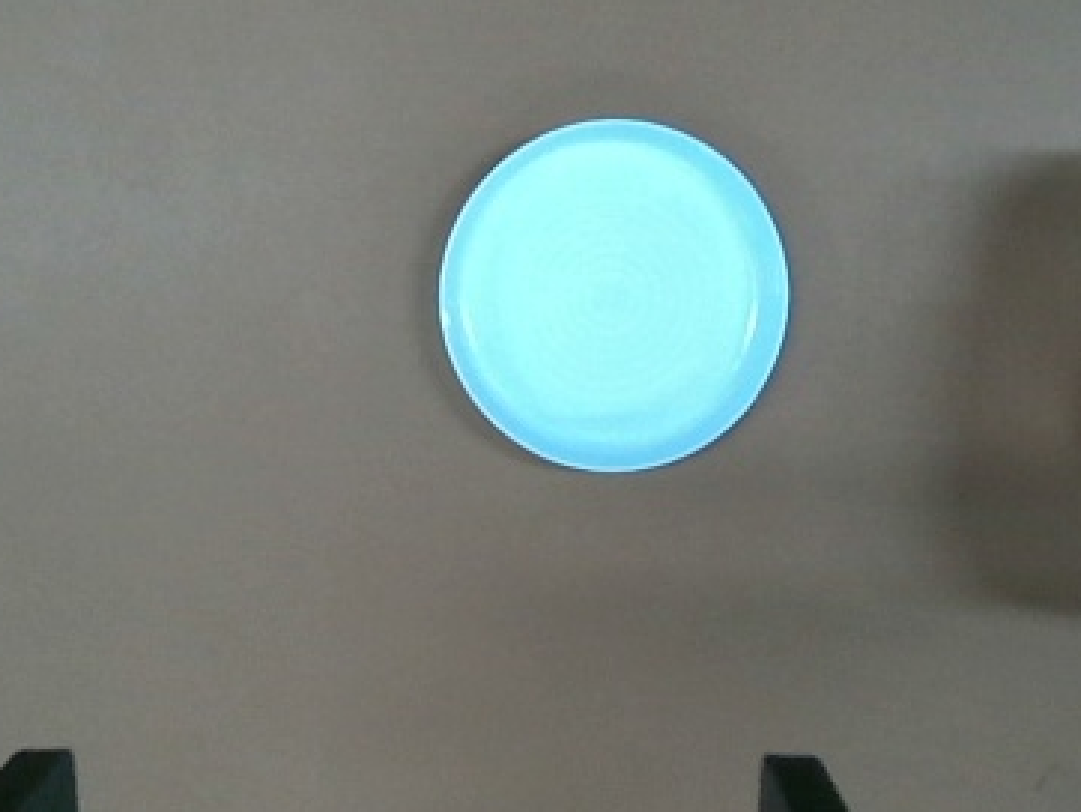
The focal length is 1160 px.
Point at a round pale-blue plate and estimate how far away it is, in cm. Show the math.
Position in the image: (613, 291)
Edges: (489, 420), (738, 171)
Apparent size = sqrt((738 - 489)^2 + (420 - 171)^2) = 352 px
True size: about 18.8 cm
Depth = focal length * true size / apparent size = 1160 * 18.8 / 352 = 62.0 cm
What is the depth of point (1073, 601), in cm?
65.4
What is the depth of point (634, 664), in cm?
64.5
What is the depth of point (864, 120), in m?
0.633
